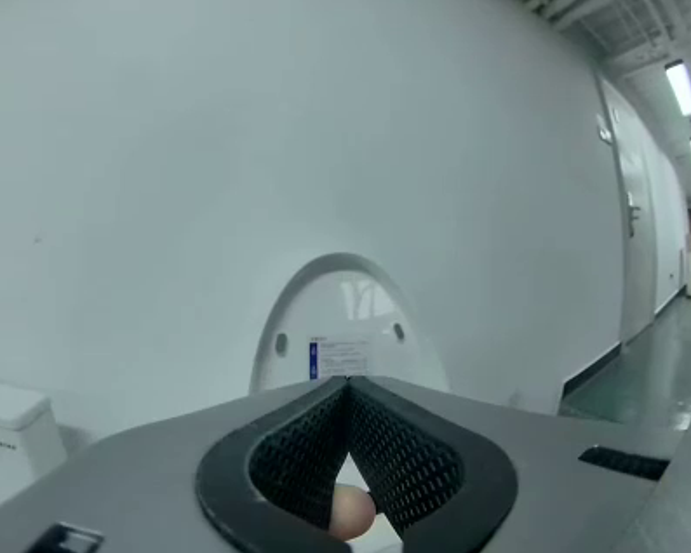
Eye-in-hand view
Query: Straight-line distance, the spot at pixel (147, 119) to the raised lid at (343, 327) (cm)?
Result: It's about 65.3 centimeters.
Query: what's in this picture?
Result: A gripper in front of what looks like a toilet with its lid up against a white wall, with a door and corridor off to the right.
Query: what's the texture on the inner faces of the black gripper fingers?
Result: mesh-like grid of small holes
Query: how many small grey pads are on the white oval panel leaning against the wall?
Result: There are two, one on each side.
